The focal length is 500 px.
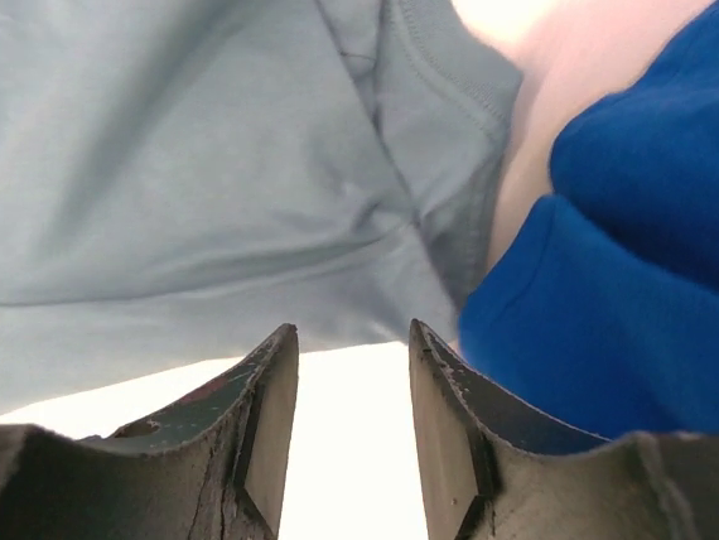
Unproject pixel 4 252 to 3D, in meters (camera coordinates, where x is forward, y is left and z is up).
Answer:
(0.218, 0.157, 0.007)

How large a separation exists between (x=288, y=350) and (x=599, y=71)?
0.614 ft

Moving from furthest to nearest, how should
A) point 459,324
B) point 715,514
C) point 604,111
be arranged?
point 459,324
point 604,111
point 715,514

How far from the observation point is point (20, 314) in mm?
225

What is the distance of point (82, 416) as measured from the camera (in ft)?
0.78

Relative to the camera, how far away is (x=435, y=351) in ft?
0.38

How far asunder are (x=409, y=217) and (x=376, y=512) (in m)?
0.15

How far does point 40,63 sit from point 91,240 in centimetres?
7.5

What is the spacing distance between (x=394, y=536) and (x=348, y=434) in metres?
0.07

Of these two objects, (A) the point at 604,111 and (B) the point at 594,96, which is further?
(B) the point at 594,96

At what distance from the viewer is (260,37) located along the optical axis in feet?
0.67

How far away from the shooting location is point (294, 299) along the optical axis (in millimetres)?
230

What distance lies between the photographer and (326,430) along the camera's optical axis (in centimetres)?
24.6

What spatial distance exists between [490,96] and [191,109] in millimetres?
129

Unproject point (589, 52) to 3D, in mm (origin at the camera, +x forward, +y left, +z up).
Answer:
(213, -101, 96)

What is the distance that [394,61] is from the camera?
0.689ft

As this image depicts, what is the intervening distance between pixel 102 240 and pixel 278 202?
0.260 ft

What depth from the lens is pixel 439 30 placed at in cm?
20.9

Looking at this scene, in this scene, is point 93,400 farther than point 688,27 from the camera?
Yes

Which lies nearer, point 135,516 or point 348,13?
point 135,516

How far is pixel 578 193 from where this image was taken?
0.18 m

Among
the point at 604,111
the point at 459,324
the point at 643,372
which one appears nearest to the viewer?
the point at 643,372

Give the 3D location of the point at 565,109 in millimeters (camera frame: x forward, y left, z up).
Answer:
(217, -92, 72)
